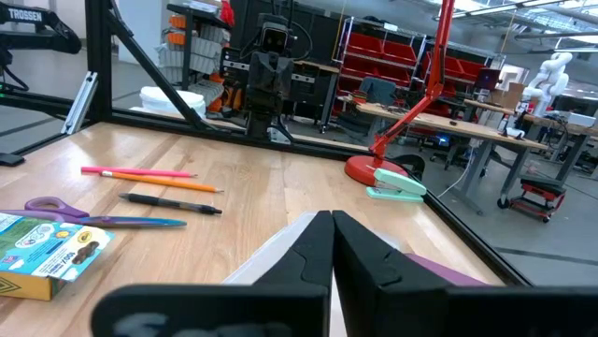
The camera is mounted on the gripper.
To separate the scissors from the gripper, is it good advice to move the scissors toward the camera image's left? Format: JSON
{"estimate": "yes"}

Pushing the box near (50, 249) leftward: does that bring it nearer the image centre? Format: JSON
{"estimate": "no"}

